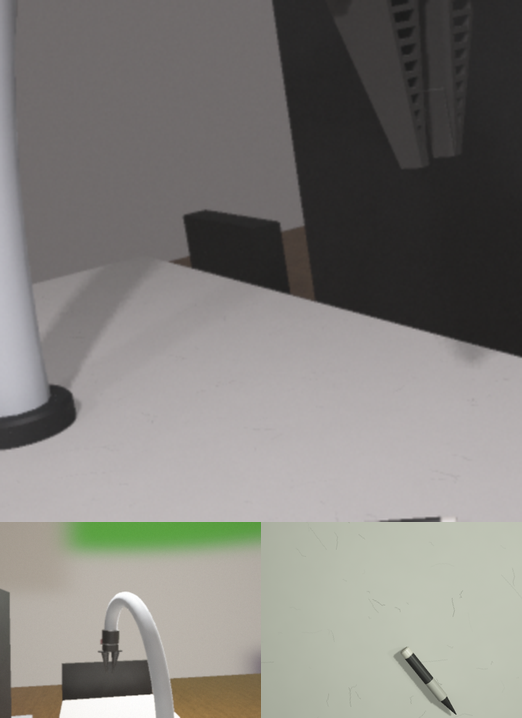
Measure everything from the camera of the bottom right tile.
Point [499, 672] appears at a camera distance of 12.6 in.
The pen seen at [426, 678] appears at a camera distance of 12.5 in.
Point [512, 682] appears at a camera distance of 12.7 in.
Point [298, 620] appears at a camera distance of 13.0 in.
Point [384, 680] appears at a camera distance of 13.1 in.
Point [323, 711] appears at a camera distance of 13.5 in.
